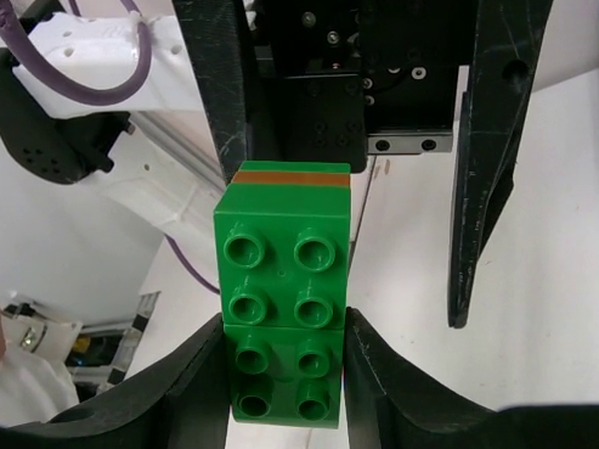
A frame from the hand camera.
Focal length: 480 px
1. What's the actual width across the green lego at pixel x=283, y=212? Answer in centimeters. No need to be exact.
It's about 3cm across.
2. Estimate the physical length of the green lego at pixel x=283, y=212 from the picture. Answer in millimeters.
About 73mm, I think.
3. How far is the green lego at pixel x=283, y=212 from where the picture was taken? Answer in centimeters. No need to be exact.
Close to 11cm.
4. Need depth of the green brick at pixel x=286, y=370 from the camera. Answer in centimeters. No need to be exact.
Roughly 13cm.
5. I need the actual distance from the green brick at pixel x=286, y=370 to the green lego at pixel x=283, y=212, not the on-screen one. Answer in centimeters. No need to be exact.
Approximately 4cm.
